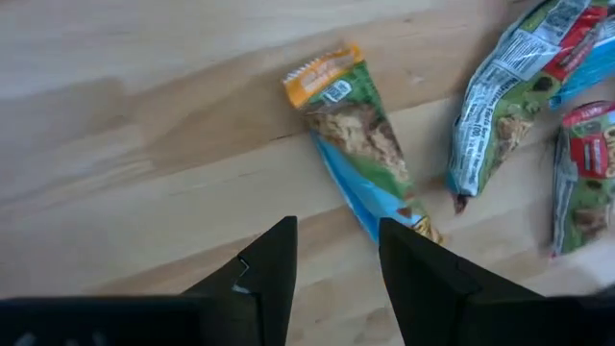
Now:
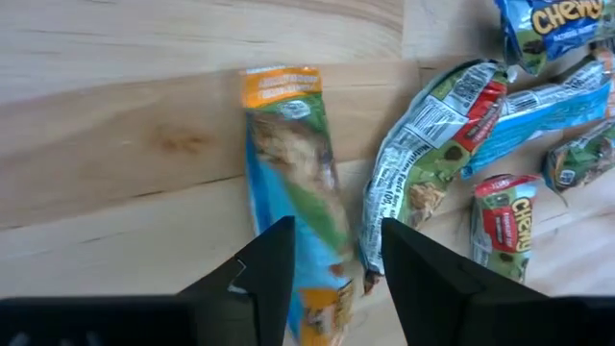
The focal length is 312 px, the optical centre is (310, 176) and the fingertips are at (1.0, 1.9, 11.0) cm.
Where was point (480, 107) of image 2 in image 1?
[576, 34]
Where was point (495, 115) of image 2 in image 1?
[591, 41]
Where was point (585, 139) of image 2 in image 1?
out of view
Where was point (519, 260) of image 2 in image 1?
[608, 187]
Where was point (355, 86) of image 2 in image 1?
[443, 29]
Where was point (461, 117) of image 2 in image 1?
[553, 47]
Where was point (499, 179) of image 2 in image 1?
[590, 106]
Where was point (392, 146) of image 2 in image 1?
[480, 82]
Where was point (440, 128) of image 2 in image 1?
[530, 60]
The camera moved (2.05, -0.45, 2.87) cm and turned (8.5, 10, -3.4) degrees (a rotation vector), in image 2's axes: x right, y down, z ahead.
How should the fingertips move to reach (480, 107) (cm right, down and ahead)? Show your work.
Match in image 1: (576, 34)
Lens distortion: small
With the camera's turn undone = (576, 34) rotated by (-8.5, -10, 3.4) degrees = (489, 111)
Shift in x = 489 - 480 = 9 px, too small to triangulate
Estimated depth ≈ 13.5 cm
Right of the camera = (x - centre x) · depth / focal length = (480 - 310) · 13.5 / 312 = 7.4 cm
Down from the camera = (y - centre y) · depth / focal length = (107 - 176) · 13.5 / 312 = -3.0 cm
Offset = (right, down, depth) - fingertips = (7.4, -3.0, 13.5) - (1.0, 1.9, 11.0) = (6.4, -4.9, 2.5) cm
Between the fingers? no
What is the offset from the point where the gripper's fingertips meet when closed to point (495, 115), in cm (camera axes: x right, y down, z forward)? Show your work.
Match in image 1: (591, 41)
Lens distortion: small
With the camera's turn undone = (591, 41) rotated by (-8.5, -10, 3.4) degrees = (501, 118)
Shift in x = 501 - 495 = 6 px, too small to triangulate
Estimated depth ≈ 13.8 cm
Right of the camera = (x - centre x) · depth / focal length = (495 - 310) · 13.8 / 312 = 8.2 cm
Down from the camera = (y - centre y) · depth / focal length = (115 - 176) · 13.8 / 312 = -2.7 cm
Offset = (right, down, depth) - fingertips = (8.2, -2.7, 13.8) - (1.0, 1.9, 11.0) = (7.2, -4.6, 2.8) cm
Between the fingers? no
